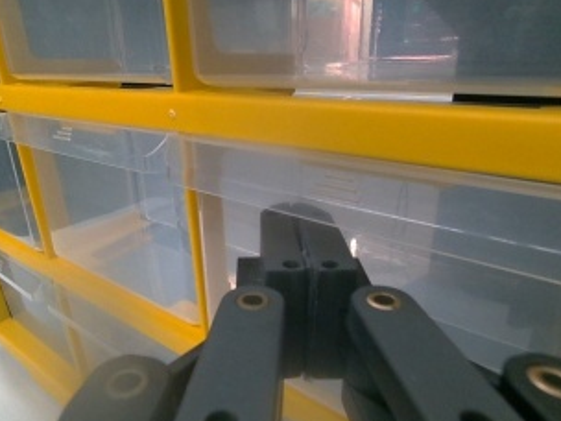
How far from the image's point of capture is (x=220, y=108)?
0.358 ft

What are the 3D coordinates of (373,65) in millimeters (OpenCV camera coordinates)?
(21, -33, 91)

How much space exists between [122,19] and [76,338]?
18.7 cm

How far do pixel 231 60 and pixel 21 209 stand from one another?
183mm

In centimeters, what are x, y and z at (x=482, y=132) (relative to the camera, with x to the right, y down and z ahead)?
(3.7, -1.5, 7.6)

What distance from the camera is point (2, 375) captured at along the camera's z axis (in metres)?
0.296

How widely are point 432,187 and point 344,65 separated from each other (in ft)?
0.114

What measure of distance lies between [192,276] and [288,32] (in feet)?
0.299

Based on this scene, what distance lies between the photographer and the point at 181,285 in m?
0.160

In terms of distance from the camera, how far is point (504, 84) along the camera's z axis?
0.078 metres

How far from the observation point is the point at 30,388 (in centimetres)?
28.5

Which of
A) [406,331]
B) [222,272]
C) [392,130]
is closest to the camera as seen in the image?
[406,331]

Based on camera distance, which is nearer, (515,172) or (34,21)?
(515,172)

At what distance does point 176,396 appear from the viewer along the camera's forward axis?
2.23 inches

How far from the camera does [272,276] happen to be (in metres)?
0.082

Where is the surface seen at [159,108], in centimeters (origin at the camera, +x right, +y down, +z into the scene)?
(-3.8, -3.2, 12.3)

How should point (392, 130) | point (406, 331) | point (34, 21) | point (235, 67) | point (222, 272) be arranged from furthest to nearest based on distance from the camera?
point (34, 21)
point (222, 272)
point (235, 67)
point (392, 130)
point (406, 331)

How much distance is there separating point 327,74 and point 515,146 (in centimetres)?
4.4

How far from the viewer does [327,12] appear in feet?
0.306

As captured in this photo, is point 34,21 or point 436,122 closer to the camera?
point 436,122

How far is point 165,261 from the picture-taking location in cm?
16.3

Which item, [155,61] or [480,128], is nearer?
[480,128]
